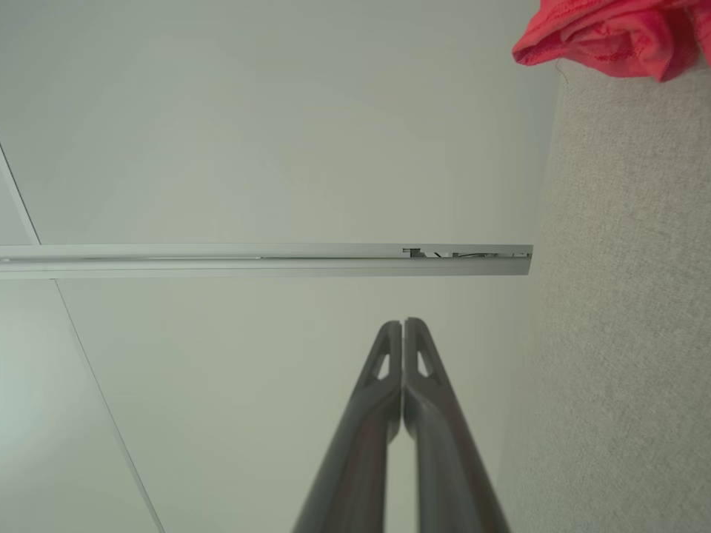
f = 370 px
Quick check: how far is pixel <114, 126> from pixel <577, 195>, in mm? A rough figure will do. Answer in JSON. Answer: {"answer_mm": 783}
Work out how far pixel <577, 195> is from the camera's viewpoint. (Unit: mm) A rough figure will do. Answer in JSON. Answer: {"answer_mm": 276}
how far away is pixel <601, 411> from the camera in this shot
(Unit: mm) A rough figure will do. Answer in JSON. Answer: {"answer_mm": 216}
Measure the straight-line distance from pixel <230, 503> to pixel <601, 411>. (Unit: mm) A rough figure will do. Answer in JSON. Answer: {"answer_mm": 1170}
What's the camera depth reading for pixel <248, 382>, in mm? A rough figure will do. Answer in JSON. Answer: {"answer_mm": 904}
Camera distance of pixel <274, 351>, in mm? A rough figure will do. Answer in JSON. Answer: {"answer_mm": 863}
From the camera, how far is pixel <174, 175>, in mm? A rough figure will do. Answer in JSON. Answer: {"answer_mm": 746}
